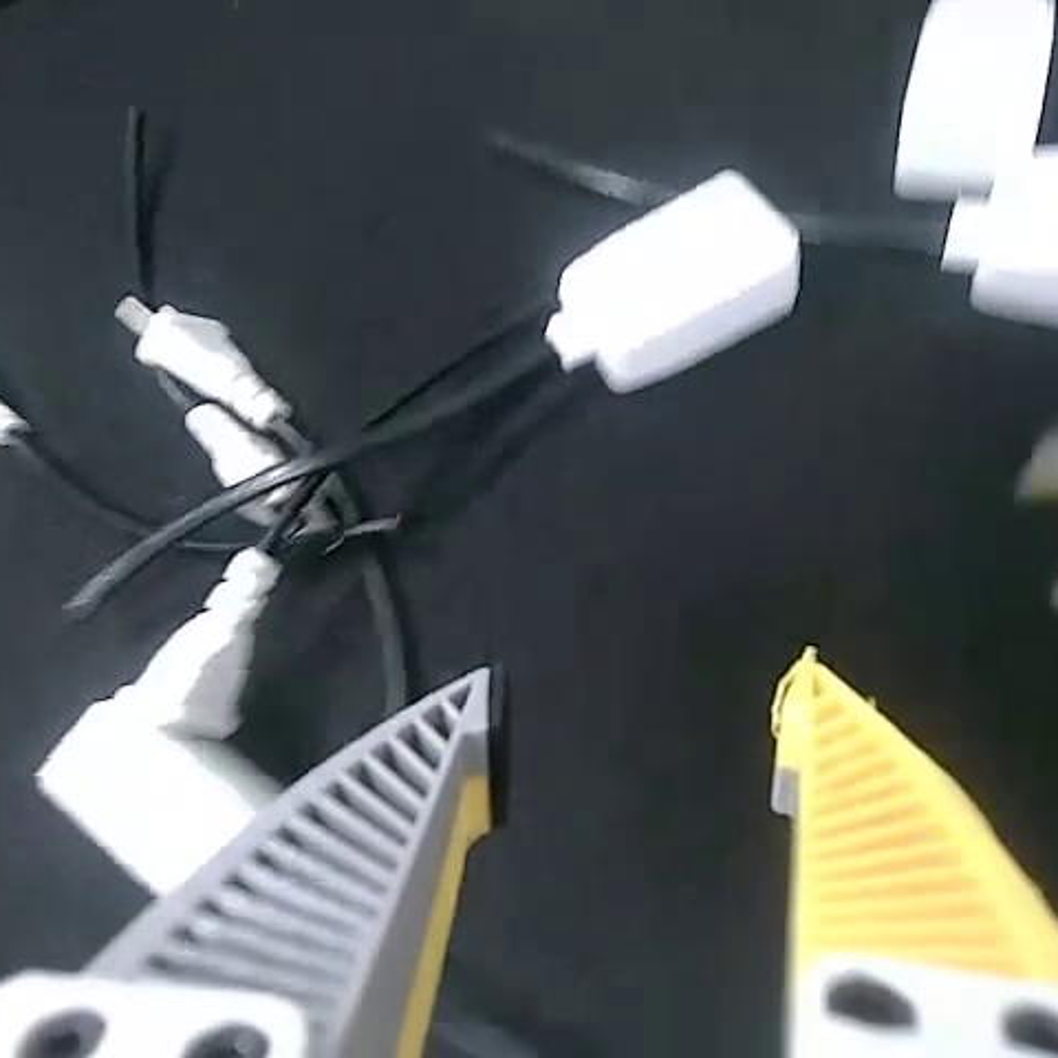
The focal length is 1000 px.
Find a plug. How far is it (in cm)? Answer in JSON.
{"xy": [697, 274], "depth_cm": 22.5}
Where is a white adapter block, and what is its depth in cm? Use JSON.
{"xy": [973, 109], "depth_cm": 22.9}
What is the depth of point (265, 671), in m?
0.226
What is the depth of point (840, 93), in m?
0.264
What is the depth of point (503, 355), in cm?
24.9
